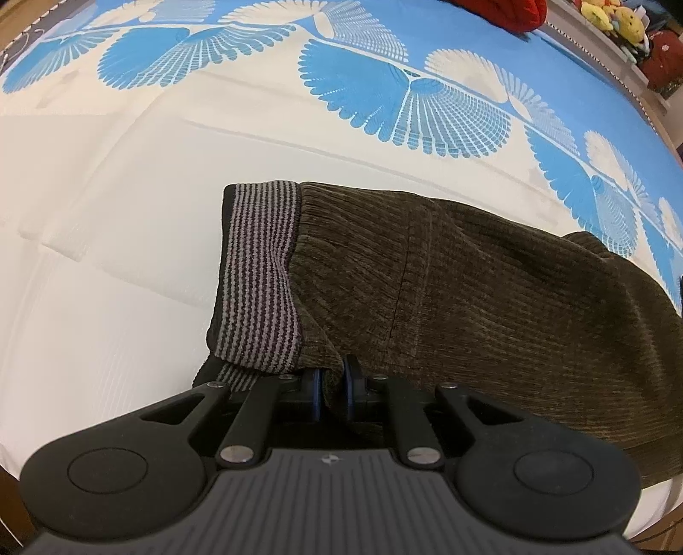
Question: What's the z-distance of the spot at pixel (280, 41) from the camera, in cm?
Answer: 30.9 cm

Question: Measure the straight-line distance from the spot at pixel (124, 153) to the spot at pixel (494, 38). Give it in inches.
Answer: 28.5 in

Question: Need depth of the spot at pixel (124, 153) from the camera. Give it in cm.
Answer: 22.3 cm

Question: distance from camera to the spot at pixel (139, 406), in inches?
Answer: 6.5 in

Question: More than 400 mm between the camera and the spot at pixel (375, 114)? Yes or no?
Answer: no

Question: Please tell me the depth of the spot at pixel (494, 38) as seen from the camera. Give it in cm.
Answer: 46.4 cm

